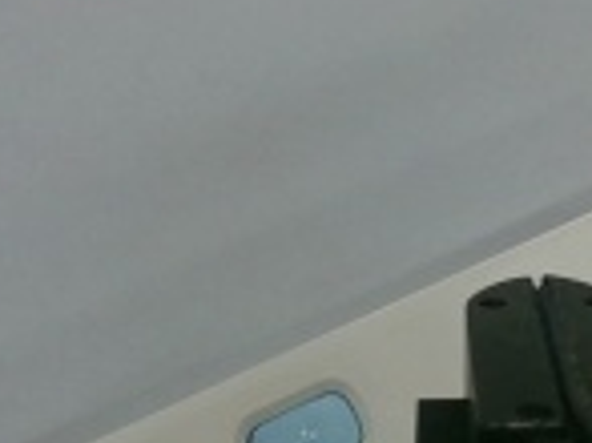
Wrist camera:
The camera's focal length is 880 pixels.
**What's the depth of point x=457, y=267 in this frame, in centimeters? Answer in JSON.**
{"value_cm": 18.7}

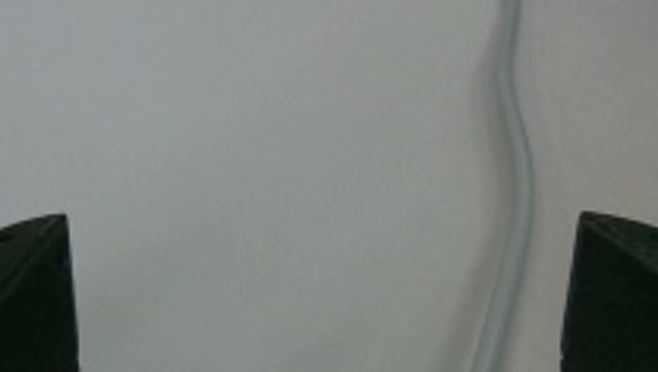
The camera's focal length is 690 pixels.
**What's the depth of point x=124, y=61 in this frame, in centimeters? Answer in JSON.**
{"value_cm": 30.5}

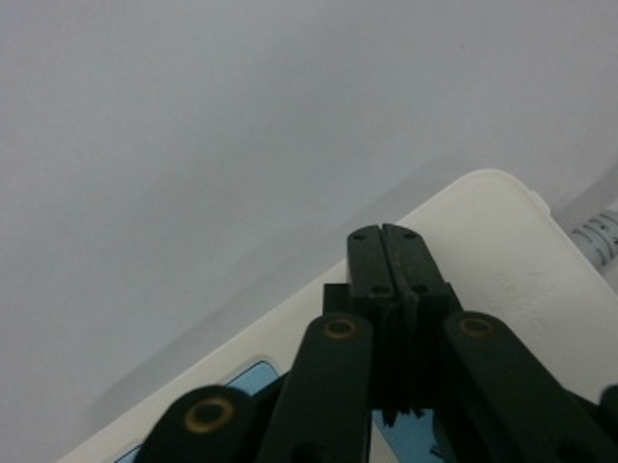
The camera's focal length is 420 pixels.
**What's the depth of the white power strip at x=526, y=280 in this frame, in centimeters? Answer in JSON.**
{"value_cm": 10.6}

